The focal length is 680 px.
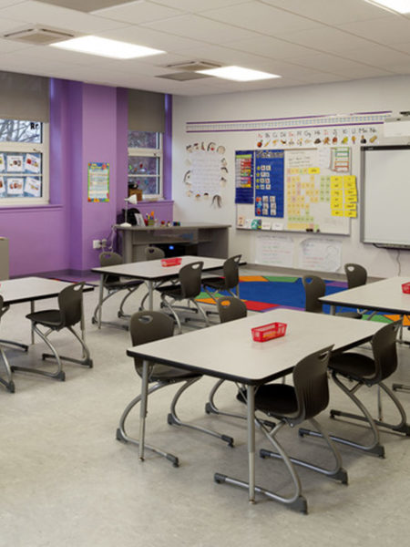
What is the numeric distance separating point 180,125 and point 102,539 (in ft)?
30.8

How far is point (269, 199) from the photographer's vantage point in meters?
10.4

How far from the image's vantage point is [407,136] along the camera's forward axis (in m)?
8.63

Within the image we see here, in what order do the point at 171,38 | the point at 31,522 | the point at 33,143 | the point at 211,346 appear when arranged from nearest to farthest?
the point at 31,522, the point at 211,346, the point at 171,38, the point at 33,143

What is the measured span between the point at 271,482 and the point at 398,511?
630 millimetres

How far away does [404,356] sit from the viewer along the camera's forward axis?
5844 millimetres

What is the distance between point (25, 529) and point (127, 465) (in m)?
0.77

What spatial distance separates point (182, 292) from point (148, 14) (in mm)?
2456

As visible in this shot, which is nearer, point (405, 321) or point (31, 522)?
point (31, 522)

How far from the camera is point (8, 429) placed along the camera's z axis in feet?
13.5

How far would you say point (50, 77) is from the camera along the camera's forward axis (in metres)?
9.38

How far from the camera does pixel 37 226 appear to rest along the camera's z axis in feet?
31.8

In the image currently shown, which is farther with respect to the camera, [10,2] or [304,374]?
[10,2]

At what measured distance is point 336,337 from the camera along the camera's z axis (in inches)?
153

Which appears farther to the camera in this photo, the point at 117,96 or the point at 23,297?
the point at 117,96

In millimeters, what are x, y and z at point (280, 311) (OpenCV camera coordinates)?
(519, 261, 4672)

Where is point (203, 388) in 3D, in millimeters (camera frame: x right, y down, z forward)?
(-10, 838, 4914)

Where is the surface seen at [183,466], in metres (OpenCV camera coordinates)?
(-0.11, 1.03, 3.61)

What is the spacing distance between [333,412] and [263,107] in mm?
6905

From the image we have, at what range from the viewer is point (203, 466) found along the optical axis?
3617 millimetres

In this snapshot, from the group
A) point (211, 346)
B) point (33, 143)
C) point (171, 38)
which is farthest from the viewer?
point (33, 143)

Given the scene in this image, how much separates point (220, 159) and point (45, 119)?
2.85 meters

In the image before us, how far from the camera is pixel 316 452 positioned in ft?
12.5
